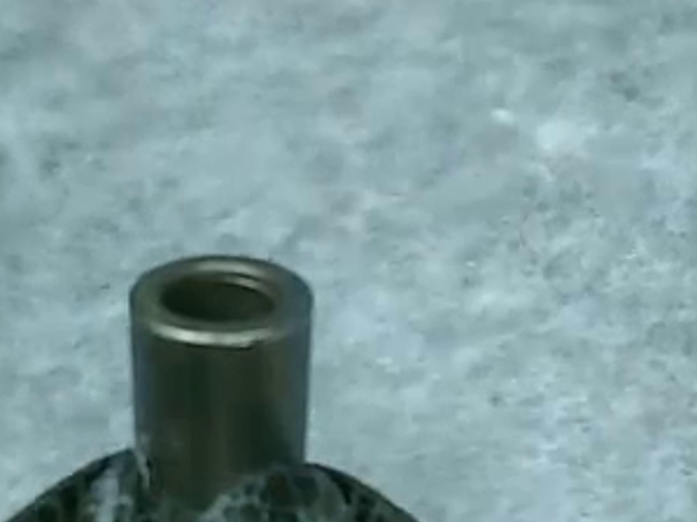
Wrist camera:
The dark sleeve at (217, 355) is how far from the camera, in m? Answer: approximately 0.098 m
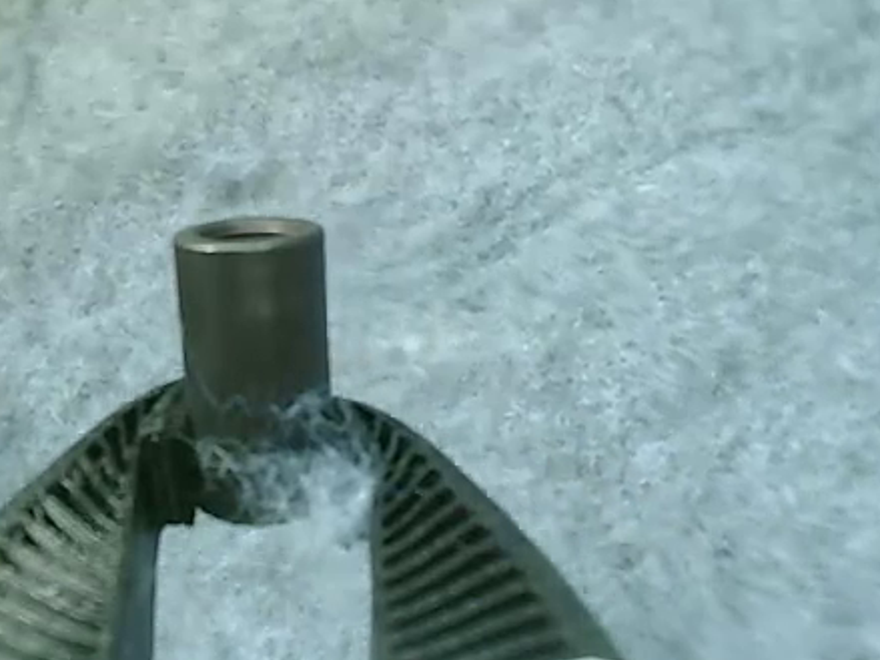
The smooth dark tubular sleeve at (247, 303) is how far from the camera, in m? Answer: approximately 0.101 m
